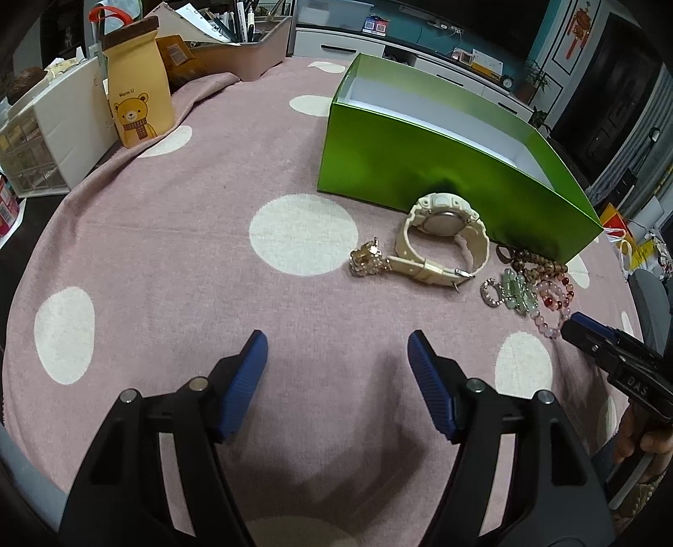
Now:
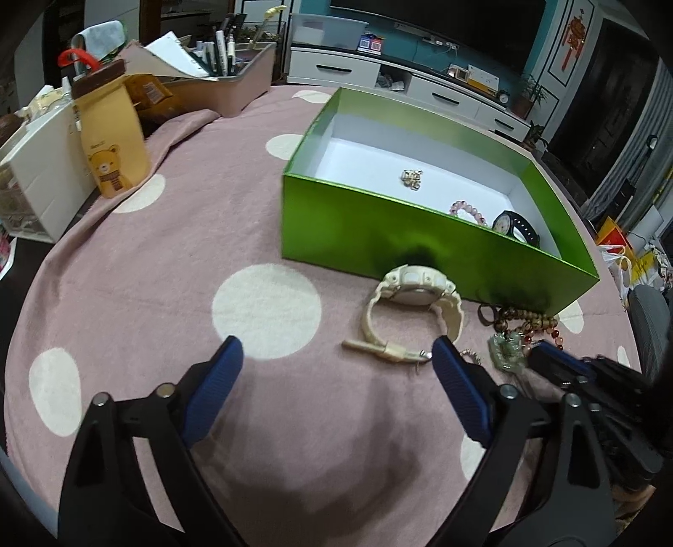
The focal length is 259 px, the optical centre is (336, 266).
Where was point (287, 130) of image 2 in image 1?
[307, 92]
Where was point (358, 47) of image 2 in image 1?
[363, 29]
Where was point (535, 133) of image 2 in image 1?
[538, 119]
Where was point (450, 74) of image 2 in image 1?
[454, 57]
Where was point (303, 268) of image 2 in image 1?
[337, 199]
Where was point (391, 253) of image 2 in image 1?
[419, 186]
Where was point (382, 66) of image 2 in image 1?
[386, 47]
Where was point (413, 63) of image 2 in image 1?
[418, 46]
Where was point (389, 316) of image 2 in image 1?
[419, 244]
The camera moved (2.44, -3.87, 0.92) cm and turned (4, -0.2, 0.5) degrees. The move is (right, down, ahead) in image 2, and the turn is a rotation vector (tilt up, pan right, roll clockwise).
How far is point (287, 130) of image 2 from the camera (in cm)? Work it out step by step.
Match in image 1: (307, 92)
Lens distortion: too large to triangulate
Estimated depth ≈ 30.4 cm
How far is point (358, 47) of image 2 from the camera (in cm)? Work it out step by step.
Match in image 1: (363, 29)
Lens distortion: too large to triangulate
Estimated depth ≈ 127.0 cm
